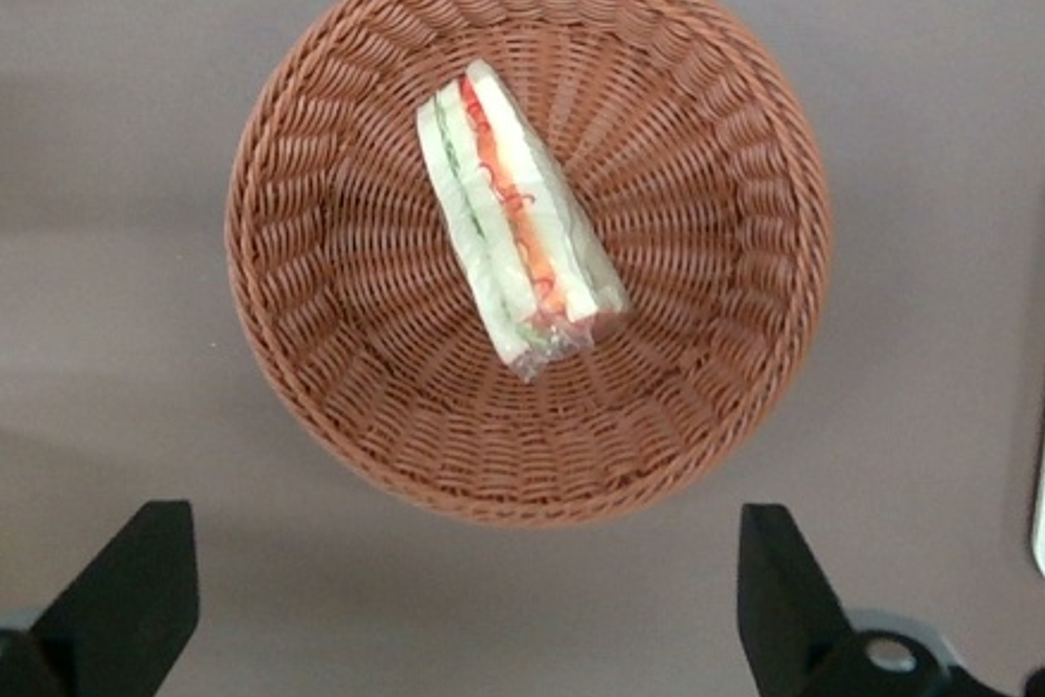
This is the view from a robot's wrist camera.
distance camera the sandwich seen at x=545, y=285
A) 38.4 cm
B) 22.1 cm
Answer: A
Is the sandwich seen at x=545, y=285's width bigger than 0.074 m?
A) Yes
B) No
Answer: B
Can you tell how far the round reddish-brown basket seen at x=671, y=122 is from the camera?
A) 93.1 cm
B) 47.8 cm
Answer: B
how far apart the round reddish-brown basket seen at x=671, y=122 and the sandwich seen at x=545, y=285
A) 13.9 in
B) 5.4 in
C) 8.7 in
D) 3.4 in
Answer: B
